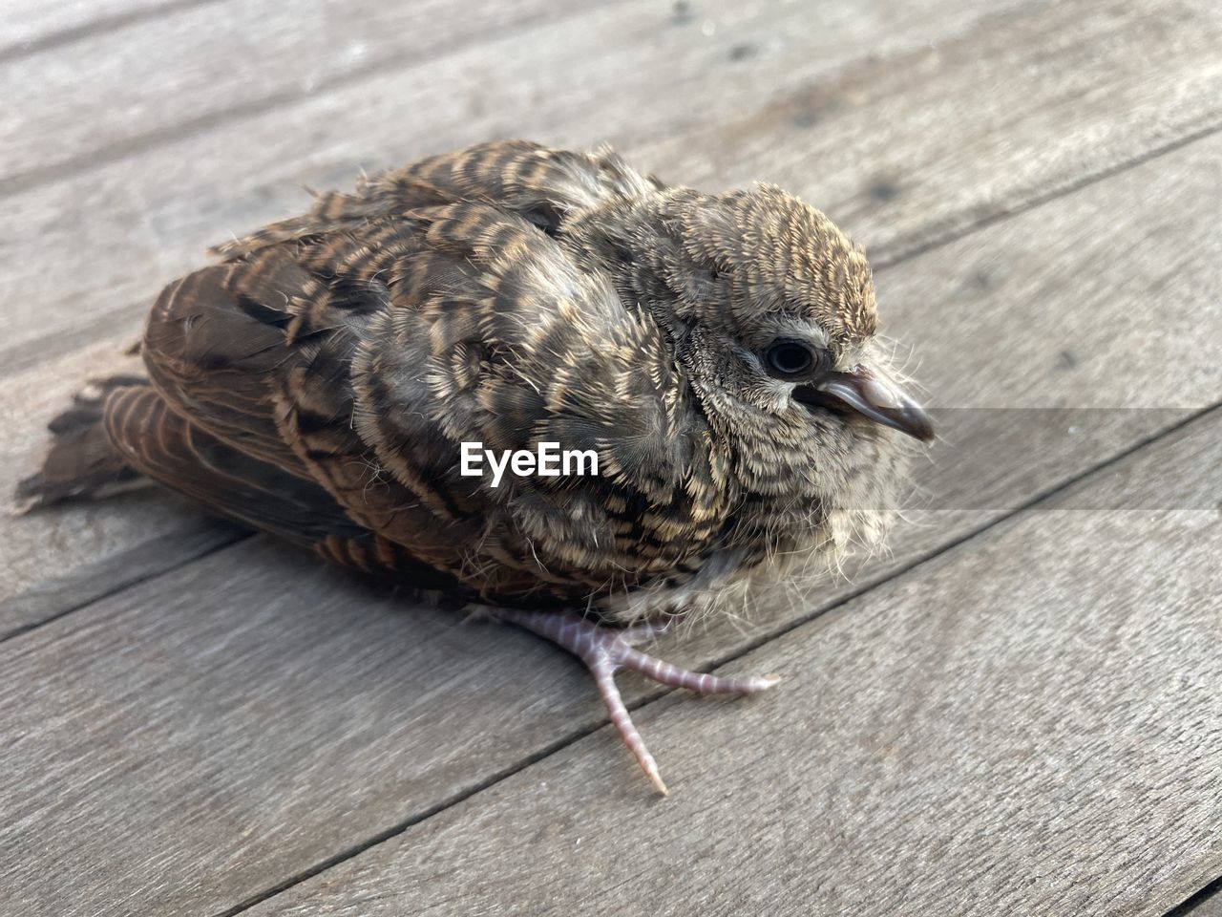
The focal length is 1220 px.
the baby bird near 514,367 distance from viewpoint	12.5 cm.
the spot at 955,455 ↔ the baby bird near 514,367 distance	6.1 cm.
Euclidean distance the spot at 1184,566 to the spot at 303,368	10.4 cm.
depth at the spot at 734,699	13.9 cm.
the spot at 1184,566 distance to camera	14.3 cm.
